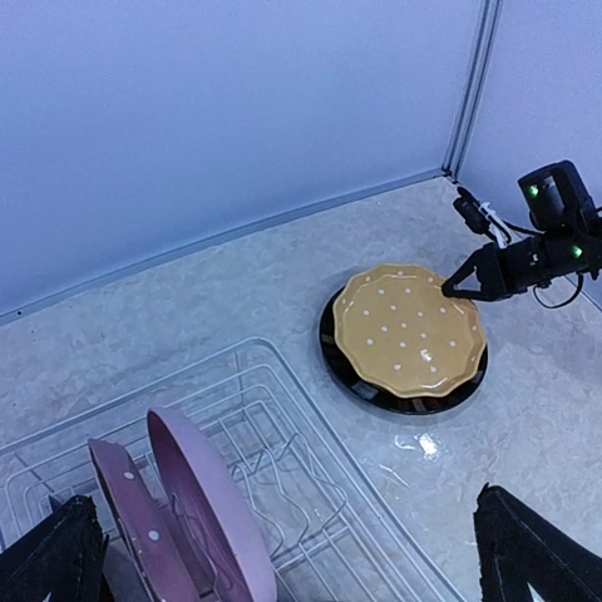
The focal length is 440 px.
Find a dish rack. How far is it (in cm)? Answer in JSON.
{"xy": [336, 542], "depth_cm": 39.9}
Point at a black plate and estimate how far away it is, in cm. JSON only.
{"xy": [343, 370], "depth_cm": 51.2}
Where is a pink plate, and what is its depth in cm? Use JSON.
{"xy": [217, 519], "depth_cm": 23.8}
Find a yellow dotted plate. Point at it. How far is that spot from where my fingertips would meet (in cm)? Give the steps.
Where the fingertips would meet: pixel (286, 520), depth ≈ 9.4 cm
Yellow dotted plate: pixel (414, 341), depth ≈ 53.9 cm
Forward = object depth - fingertip depth = 53.9 - 9.4 = 44.5 cm
Right of the fingertips ≈ 16.6 cm
Down from the fingertips ≈ 0.0 cm
Straight-line distance = √(forward² + right² + down²) = √(44.5² + 16.6² + 0.0²) = 47.5 cm
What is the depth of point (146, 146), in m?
0.56
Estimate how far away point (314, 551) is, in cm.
39.3
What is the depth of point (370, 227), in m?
0.73
